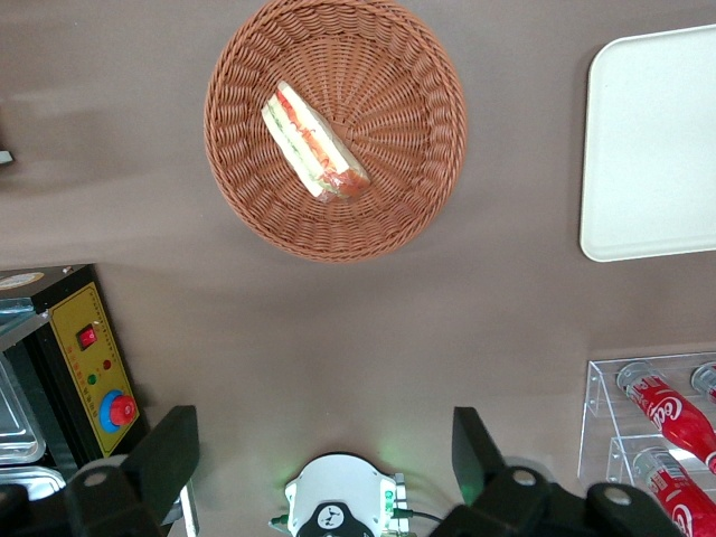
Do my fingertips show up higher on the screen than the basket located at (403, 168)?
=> No.
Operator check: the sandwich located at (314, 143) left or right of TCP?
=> Confirmed: left.
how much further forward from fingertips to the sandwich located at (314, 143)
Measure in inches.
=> About 11.9 in.
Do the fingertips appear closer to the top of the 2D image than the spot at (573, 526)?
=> Yes.
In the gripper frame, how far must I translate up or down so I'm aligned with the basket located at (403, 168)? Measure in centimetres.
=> The up/down move of the end effector in its own frame that lines it up with the basket located at (403, 168) is 11.9 cm up.
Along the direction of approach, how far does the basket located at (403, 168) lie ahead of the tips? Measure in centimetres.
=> The basket located at (403, 168): 39.3 cm.
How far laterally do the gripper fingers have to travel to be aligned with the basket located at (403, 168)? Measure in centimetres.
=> Roughly 6.6 cm to the right for the basket located at (403, 168).
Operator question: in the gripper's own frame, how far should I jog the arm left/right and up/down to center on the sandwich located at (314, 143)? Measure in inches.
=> To center the sandwich located at (314, 143) on the tool axis, the gripper moves 1.3 in to the left and 5.4 in up.
